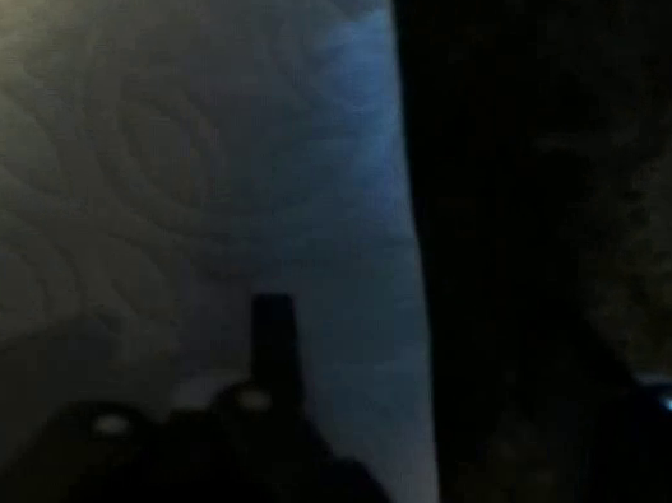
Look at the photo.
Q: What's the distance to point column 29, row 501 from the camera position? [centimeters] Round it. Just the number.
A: 10
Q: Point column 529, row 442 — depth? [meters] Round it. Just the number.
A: 0.26
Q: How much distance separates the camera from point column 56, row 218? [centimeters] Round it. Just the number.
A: 16
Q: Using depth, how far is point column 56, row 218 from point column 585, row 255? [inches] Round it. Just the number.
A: 5
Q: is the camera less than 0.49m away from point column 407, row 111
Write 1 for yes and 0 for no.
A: 1
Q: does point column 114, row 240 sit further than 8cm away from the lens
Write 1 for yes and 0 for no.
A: 1
